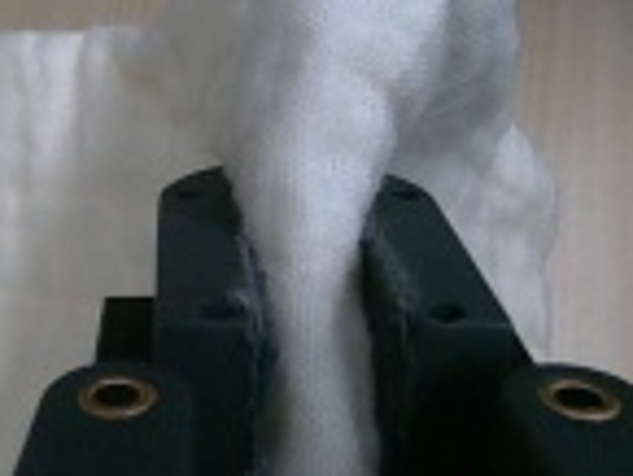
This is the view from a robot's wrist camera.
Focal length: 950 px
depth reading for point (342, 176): 104 mm
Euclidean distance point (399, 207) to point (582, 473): 45 mm
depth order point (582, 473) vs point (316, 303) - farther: Point (316, 303)
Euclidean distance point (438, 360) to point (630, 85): 190 mm
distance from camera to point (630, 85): 251 mm
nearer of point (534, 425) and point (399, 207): Point (534, 425)
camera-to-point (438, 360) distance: 80 mm
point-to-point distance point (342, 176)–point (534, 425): 40 mm
